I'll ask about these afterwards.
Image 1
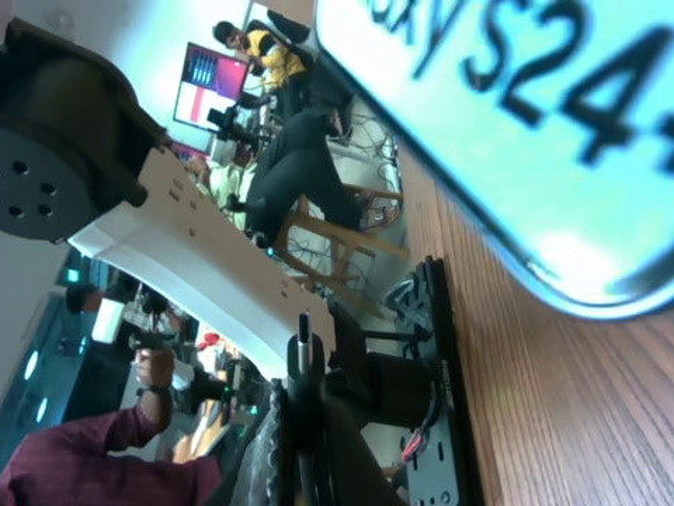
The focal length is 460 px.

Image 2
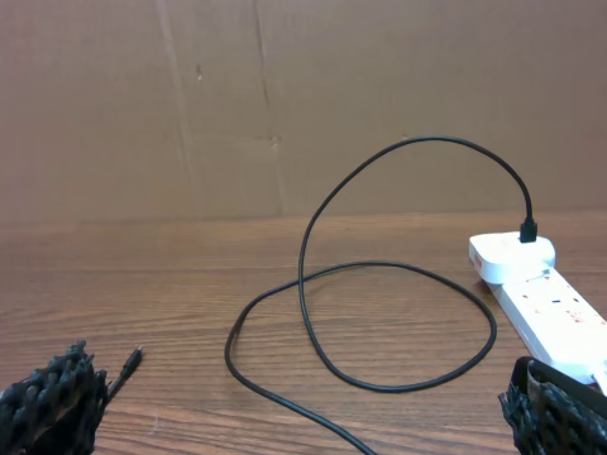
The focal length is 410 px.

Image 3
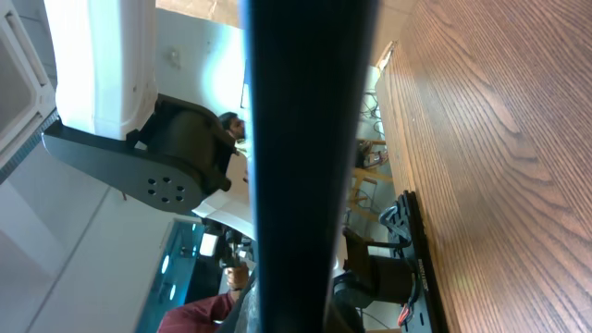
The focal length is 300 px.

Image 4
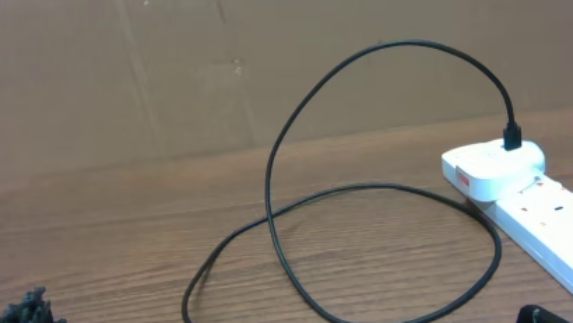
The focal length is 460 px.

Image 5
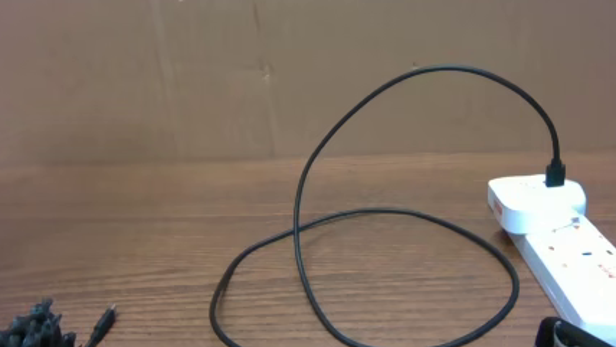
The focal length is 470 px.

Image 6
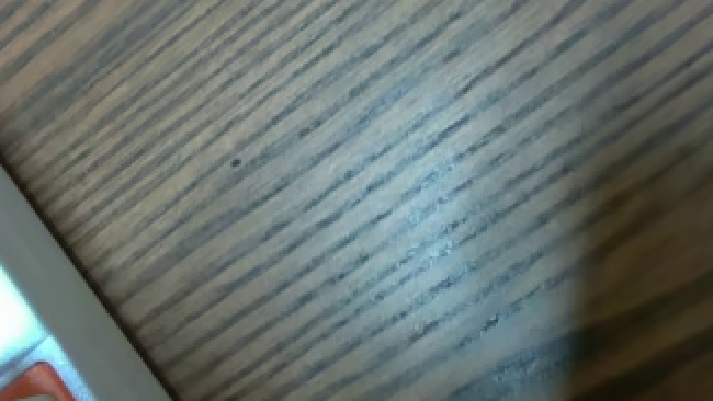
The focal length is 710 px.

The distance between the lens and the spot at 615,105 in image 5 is 0.557m.
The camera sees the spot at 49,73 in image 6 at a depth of 0.131m.
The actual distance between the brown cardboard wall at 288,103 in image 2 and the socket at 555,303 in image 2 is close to 0.419m.
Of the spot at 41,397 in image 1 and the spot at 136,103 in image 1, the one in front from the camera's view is the spot at 136,103 in image 1.
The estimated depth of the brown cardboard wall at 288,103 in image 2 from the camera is 0.590m.
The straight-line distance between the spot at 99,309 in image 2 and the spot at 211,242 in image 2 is 0.179m.
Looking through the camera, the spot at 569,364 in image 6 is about 0.106m away.
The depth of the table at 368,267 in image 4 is 0.377m.
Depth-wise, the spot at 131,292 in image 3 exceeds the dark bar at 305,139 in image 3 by 3.783m.
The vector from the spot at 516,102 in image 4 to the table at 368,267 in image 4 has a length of 0.347m.
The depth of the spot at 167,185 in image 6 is 0.124m.
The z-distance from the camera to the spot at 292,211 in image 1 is 1.705m.
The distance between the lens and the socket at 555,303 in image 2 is 0.348m.
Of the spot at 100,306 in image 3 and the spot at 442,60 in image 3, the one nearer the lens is the spot at 442,60 in image 3.
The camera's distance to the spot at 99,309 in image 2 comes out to 0.477m.
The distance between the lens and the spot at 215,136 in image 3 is 0.294m.
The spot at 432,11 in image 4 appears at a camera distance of 0.548m.
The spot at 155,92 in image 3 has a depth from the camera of 0.264m.
